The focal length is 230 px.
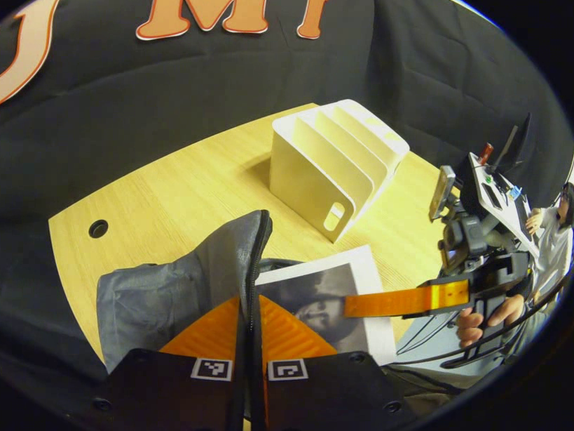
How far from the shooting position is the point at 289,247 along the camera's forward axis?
0.451 m

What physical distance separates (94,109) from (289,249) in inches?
21.77

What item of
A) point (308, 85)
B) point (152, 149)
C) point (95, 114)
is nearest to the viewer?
point (95, 114)

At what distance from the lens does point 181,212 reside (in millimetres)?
460

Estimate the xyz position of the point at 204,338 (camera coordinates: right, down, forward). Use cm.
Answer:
(-3.5, 6.6, 8.5)

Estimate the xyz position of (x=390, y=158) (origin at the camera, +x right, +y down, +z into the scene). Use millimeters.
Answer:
(270, -158, 511)

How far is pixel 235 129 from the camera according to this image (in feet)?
2.266

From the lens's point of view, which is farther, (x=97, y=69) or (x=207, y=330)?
(x=97, y=69)

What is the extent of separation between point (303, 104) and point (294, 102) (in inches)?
2.43

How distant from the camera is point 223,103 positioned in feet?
1.867

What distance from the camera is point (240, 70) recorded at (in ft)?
1.663

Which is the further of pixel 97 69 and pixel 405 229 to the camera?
pixel 405 229

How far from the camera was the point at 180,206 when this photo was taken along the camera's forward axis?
469mm

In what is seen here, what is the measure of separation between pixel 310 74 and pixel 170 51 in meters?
0.589

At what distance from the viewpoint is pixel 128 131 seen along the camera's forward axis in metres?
0.410

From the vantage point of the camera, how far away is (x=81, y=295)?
27.4 cm

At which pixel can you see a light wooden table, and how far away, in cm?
(191, 188), 51.0 cm

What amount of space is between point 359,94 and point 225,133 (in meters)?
0.961
